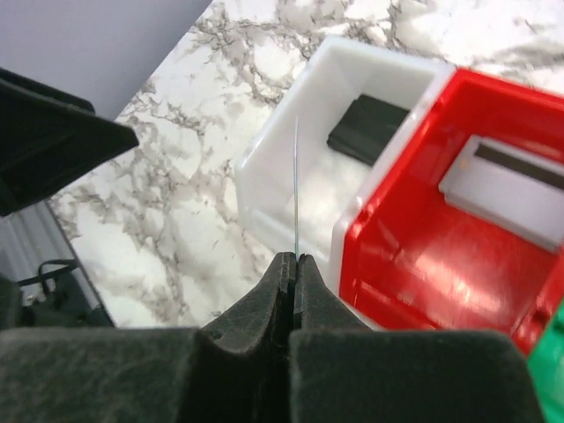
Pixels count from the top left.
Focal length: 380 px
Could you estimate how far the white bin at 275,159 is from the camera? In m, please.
0.335 m
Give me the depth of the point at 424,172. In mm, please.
267 mm
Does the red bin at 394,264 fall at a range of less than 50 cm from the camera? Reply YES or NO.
YES
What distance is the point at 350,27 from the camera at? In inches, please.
16.8 in
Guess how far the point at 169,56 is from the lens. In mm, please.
584 mm
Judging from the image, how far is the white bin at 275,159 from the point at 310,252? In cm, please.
8.6 cm
